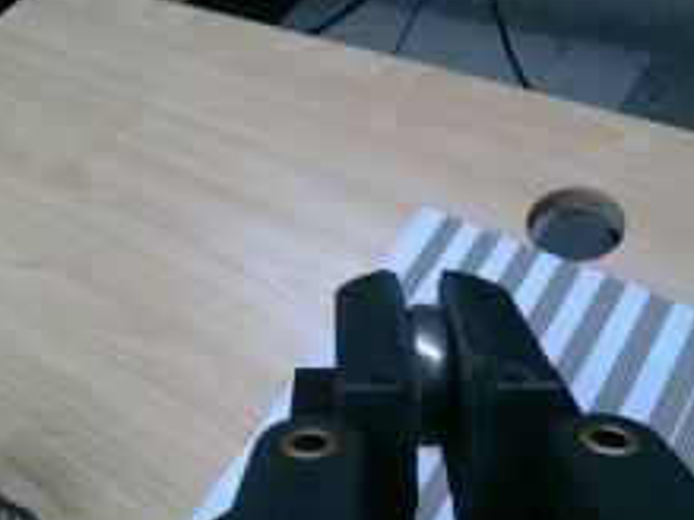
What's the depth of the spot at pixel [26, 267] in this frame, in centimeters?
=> Around 42.5 centimeters
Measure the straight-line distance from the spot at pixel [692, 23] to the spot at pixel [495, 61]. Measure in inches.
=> Around 15.4 inches
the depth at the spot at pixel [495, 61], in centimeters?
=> Around 141.8 centimeters
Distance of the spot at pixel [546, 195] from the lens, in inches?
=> Around 14.7 inches
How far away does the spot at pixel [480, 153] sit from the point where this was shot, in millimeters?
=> Around 400 millimeters
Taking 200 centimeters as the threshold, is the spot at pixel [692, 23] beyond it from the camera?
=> No
